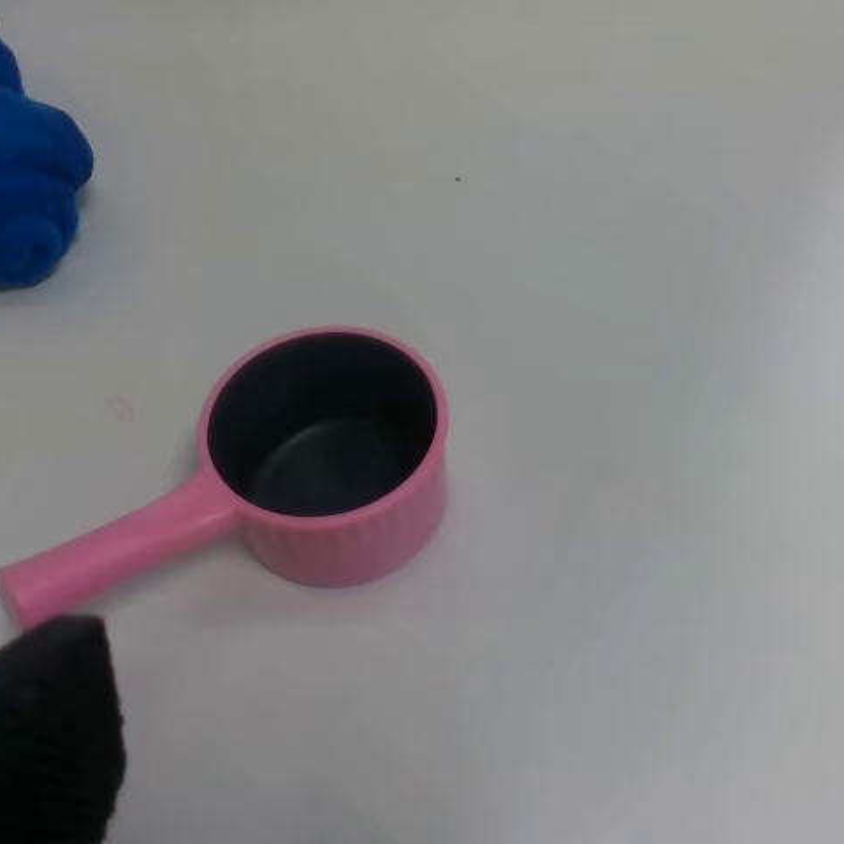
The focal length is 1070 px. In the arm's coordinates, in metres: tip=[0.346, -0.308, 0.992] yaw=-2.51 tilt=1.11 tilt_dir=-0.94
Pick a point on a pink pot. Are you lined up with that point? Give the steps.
Pink pot: at (324, 454)
Where the gripper would land if lowered straight down: below the image
Gap right in the image ≈ -0.079 m
Gap up in the image ≈ 0.214 m
Image right, in the arm's axes = (cos(yaw), sin(yaw)) = (cos(-2.51), sin(-2.51)) = (-0.807, -0.590)
Image up, in the arm's axes = (-sin(yaw), cos(yaw)) = (0.590, -0.807)
Move = gap right × image right + gap up × image up = -0.079 × (-0.807, -0.590) + 0.214 × (0.590, -0.807) = (0.190, -0.126) m
New position = tip + move = (0.346, -0.308) + (0.190, -0.126) = (0.536, -0.434) m
Length of the move = √(0.190² + (-0.126)²) = 0.228 m
Lined up (within 0.02 m)? 0.228 ≥ 0.02, so no
